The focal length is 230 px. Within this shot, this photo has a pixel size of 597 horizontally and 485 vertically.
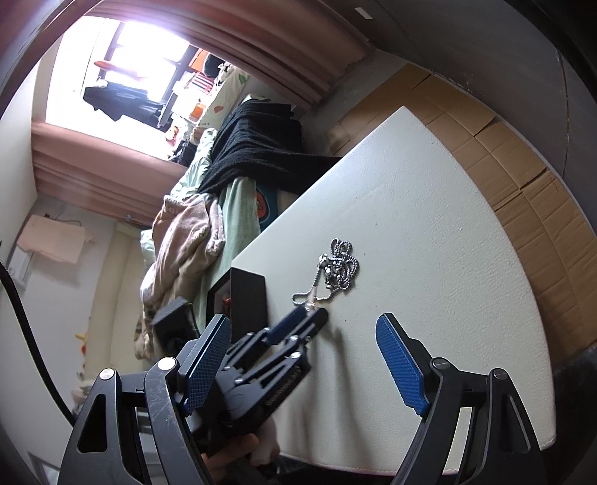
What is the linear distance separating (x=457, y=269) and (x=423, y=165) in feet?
0.35

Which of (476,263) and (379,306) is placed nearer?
(476,263)

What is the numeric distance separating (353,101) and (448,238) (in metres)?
1.27

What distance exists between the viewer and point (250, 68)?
40.59 inches

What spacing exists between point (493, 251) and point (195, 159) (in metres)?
1.47

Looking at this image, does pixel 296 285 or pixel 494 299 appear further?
pixel 296 285

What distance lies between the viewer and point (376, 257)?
0.21m

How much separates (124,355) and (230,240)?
2082mm

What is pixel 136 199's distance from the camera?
5.868ft

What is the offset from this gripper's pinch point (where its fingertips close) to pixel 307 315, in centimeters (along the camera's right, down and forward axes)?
(0.5, 2.3, 10.1)

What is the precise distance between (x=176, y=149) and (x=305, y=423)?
255.6 centimetres

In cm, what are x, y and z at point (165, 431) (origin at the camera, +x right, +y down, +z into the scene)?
(-3.8, 4.9, 4.2)

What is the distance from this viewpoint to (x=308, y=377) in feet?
0.76

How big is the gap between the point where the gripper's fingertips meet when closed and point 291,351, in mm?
63

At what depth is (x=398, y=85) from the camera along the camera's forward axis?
0.82 metres

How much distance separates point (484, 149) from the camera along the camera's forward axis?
1.579 ft

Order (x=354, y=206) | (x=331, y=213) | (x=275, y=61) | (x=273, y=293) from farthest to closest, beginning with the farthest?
(x=275, y=61) → (x=273, y=293) → (x=331, y=213) → (x=354, y=206)

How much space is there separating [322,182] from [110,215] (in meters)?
2.62

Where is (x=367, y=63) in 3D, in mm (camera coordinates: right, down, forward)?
(423, -1240, 1045)

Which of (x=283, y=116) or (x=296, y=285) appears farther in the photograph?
(x=283, y=116)

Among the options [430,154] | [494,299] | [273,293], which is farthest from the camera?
[273,293]

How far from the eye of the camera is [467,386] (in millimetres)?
58

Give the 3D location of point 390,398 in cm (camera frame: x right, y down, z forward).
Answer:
(7.3, 11.7, 15.4)

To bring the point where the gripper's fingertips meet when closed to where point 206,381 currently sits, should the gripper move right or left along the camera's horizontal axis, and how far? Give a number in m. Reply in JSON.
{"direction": "left", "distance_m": 0.040}

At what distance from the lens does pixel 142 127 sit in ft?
5.40

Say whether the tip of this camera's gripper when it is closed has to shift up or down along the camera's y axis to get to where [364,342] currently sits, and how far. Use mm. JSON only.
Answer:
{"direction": "down", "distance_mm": 41}

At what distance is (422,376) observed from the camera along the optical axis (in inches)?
2.60
